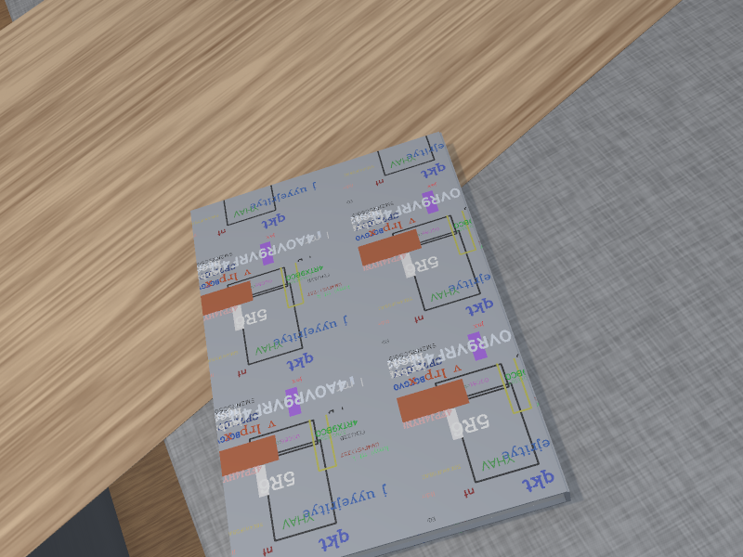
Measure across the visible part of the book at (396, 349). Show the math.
Physical size ~ 13.9 cm
Edge pixels: (215, 408), (506, 315)
Size in the image = sqrt((506 - 215)**2 + (408 - 315)**2) = 305 px
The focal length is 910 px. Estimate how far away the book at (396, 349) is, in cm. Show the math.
Distance = focal length * physical size / size in the image = 910 * 13.9 / 305 = 41.5 cm
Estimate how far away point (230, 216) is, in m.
0.48
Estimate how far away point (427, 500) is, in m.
0.37
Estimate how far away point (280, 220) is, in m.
0.47
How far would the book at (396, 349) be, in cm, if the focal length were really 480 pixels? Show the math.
Distance = focal length * physical size / size in the image = 480 * 13.9 / 305 = 21.9 cm
